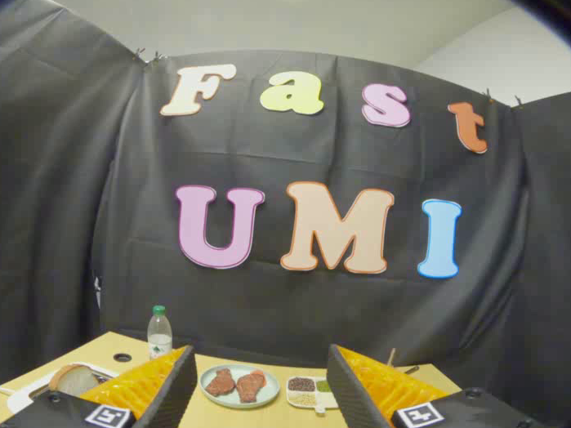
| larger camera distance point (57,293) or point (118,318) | point (118,318) |
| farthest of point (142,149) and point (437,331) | point (142,149) |
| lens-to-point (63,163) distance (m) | 0.690 |
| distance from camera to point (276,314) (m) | 0.841 |
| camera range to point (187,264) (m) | 0.864 |
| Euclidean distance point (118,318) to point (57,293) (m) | 0.268 |
